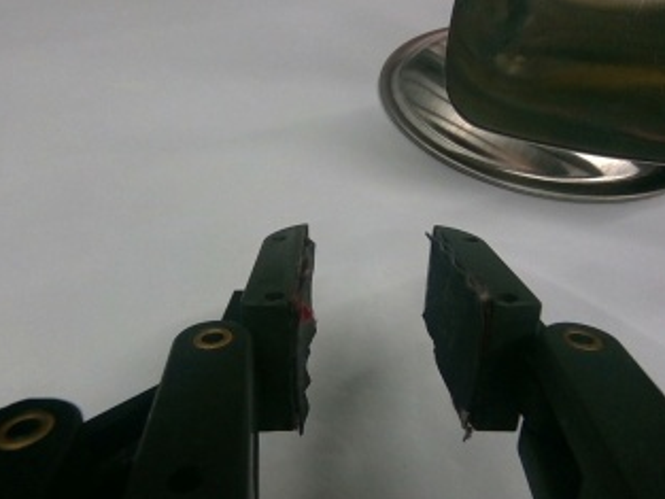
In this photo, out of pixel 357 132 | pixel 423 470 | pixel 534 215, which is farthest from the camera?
pixel 357 132

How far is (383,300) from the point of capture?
144mm

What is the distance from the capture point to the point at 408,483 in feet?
0.360

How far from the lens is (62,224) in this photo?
0.537 feet

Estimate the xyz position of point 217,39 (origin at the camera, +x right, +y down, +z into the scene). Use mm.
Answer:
(-64, -118, 257)

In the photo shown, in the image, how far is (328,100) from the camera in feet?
0.715

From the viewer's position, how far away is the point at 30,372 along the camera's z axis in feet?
0.416

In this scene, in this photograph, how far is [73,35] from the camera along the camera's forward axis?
0.850 ft

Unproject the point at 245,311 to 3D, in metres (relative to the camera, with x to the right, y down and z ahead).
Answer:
(-0.014, 0.010, 0.072)

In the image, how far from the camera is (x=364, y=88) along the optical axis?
22.5 centimetres

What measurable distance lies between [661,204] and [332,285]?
0.130 m

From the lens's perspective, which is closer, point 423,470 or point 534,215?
point 423,470

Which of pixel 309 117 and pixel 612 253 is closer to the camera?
pixel 612 253

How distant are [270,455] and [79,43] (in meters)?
0.250

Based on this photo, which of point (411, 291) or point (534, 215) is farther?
point (534, 215)

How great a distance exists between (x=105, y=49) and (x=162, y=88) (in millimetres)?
56

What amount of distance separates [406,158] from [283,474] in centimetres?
12.9

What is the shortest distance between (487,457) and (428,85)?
6.46 inches

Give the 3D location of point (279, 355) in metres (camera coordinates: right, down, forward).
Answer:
(-0.008, 0.017, 0.072)

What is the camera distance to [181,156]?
0.622ft

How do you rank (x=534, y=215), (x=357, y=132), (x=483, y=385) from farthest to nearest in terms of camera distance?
1. (x=357, y=132)
2. (x=534, y=215)
3. (x=483, y=385)

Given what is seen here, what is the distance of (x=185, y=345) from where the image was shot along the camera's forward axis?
67 mm

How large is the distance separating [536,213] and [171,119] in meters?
0.159
